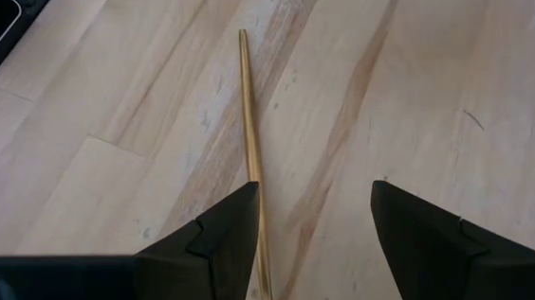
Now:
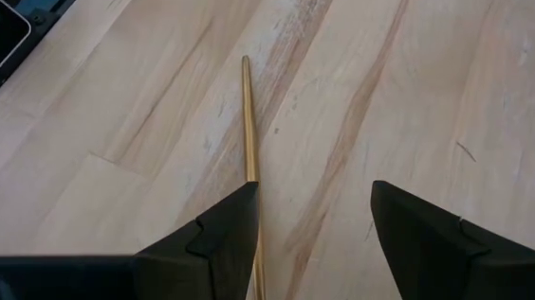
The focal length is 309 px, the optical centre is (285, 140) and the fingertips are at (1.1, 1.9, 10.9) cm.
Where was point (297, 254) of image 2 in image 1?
[302, 229]
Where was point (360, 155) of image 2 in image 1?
[363, 129]
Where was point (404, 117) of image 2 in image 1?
[409, 87]
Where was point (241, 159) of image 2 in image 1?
[241, 136]
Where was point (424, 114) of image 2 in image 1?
[429, 83]
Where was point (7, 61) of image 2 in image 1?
out of view
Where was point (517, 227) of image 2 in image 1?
[528, 196]
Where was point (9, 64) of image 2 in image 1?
[0, 48]
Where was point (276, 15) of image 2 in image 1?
out of view
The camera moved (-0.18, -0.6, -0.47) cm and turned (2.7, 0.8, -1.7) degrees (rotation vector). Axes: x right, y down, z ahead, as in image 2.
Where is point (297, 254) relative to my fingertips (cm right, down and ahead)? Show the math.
In image 1: (302, 229)
Lens distortion: small
Without the rotation = (302, 229) rotated by (-2.7, -0.8, 1.7) degrees = (295, 245)
Shift in y = 245 - 254 = -9 px, too small to triangulate
Depth: about 15.3 cm
Right of the camera = (x - centre x) * depth / focal length = (297 - 285) * 15.3 / 309 = 0.6 cm
Down from the camera = (y - centre y) * depth / focal length = (254 - 140) * 15.3 / 309 = 5.6 cm
From the fingertips = (right, down, depth) - fingertips = (0.6, 5.6, 15.3) - (1.1, 1.9, 10.9) = (-0.5, 3.7, 4.4) cm
Between the fingers? no
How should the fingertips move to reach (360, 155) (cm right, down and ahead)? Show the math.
In image 1: (363, 129)
Lens distortion: small, but the point shifts too little to triangulate reliably
Depth: about 16.6 cm
Right of the camera = (x - centre x) * depth / focal length = (360 - 285) * 16.6 / 309 = 4.0 cm
Down from the camera = (y - centre y) * depth / focal length = (155 - 140) * 16.6 / 309 = 0.8 cm
From the fingertips = (right, down, depth) - fingertips = (4.0, 0.8, 16.6) - (1.1, 1.9, 10.9) = (2.9, -1.1, 5.7) cm
Between the fingers? no
